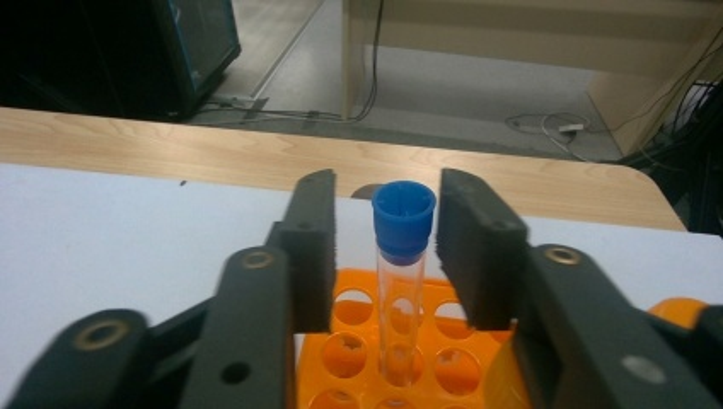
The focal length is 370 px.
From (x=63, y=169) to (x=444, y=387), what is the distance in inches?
14.04

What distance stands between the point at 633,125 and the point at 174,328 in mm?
1809

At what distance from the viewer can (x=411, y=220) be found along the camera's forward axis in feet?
0.267

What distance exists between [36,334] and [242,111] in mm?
1504

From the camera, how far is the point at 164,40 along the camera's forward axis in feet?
3.931

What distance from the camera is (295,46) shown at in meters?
2.096

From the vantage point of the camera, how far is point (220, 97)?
1.662 meters

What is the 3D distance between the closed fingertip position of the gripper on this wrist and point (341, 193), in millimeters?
203

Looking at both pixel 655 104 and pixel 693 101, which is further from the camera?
pixel 655 104

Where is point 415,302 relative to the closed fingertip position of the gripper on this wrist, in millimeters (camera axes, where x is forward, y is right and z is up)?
(-6, 7, -22)

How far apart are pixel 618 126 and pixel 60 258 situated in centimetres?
187.0

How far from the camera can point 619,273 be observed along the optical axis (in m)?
0.238

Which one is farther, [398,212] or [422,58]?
[422,58]

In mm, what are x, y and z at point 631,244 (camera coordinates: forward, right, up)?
(255, 188, -28)

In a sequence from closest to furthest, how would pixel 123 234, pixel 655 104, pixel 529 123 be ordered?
pixel 123 234 < pixel 655 104 < pixel 529 123

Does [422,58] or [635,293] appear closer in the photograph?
[635,293]

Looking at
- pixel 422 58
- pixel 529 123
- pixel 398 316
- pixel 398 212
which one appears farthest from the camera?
pixel 422 58

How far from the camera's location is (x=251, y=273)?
0.222 ft

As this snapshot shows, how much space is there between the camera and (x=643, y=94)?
140.7cm

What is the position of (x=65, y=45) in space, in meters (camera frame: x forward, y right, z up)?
(1.066, -0.855, 0.462)

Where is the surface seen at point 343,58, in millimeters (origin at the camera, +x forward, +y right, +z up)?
(1418, -67, 558)

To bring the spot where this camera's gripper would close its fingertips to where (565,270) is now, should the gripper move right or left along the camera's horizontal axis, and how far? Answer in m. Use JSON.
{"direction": "right", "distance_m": 0.028}

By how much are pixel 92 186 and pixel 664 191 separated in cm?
138.3

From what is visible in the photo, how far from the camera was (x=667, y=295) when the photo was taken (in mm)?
225

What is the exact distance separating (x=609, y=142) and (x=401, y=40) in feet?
3.220

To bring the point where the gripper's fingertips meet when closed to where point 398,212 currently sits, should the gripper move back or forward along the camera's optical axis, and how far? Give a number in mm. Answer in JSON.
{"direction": "back", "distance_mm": 23}

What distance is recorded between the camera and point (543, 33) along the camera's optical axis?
123.4 centimetres
